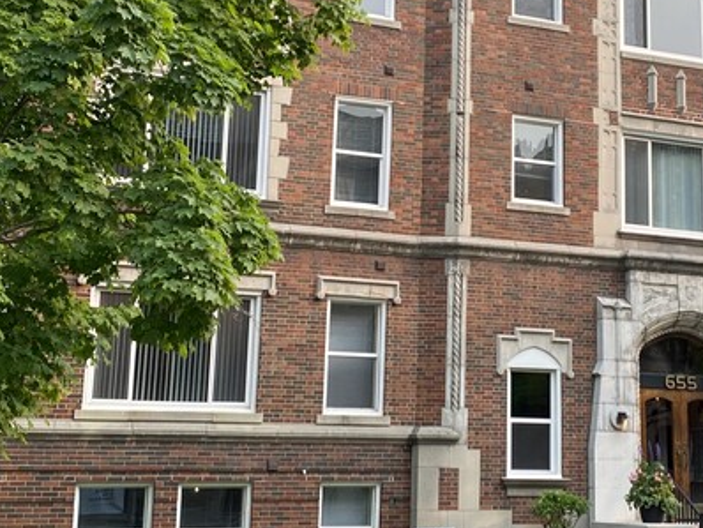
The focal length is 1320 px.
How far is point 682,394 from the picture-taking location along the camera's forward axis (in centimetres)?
2216

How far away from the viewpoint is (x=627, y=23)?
22559mm

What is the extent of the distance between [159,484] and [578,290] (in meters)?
7.22

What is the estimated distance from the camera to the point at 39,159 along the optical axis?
9451 mm

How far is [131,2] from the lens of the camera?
932cm

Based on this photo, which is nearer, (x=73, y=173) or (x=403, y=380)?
(x=73, y=173)

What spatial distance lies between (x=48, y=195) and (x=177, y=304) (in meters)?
1.21

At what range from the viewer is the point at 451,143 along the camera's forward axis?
21096 millimetres

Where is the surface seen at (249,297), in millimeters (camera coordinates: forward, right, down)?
(20163, -1501, 490)

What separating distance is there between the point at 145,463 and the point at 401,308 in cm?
447

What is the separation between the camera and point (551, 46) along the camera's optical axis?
21.9 m

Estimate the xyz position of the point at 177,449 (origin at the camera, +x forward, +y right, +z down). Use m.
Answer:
(19.37, -2.44, 2.62)

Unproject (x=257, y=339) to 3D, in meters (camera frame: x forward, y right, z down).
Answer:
(20.05, -1.38, 1.12)

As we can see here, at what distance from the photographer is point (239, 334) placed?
20.2 m

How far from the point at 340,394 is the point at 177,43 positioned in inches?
456

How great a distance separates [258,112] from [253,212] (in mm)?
10095

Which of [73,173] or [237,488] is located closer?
[73,173]

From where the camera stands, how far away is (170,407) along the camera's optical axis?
19592 mm

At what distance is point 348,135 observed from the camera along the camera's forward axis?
21149 millimetres

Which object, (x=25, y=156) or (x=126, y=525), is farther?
(x=126, y=525)

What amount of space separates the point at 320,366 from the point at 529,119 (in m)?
5.38
